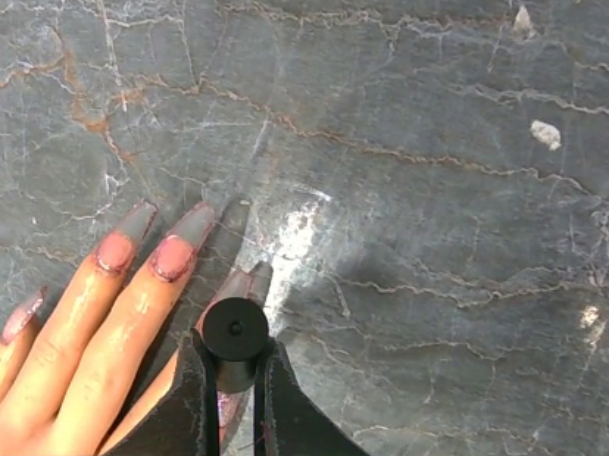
What's the camera's distance to the black round cap located at (x=234, y=330)? I need it in cm.
=> 13 cm
